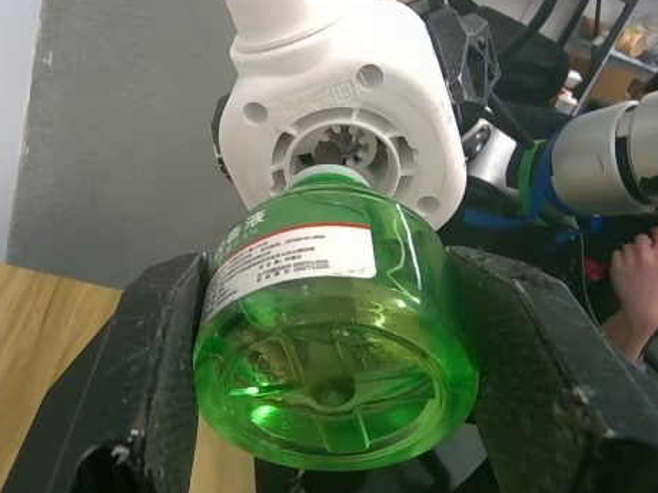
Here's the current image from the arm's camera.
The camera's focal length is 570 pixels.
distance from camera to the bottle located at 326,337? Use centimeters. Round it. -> about 8cm
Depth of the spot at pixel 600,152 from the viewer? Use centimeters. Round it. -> about 33cm
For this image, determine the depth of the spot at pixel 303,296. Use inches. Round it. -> about 3in
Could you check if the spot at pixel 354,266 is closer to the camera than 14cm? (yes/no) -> yes
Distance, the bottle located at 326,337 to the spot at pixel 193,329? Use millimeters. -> about 21mm
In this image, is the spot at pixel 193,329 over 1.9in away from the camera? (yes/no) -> yes
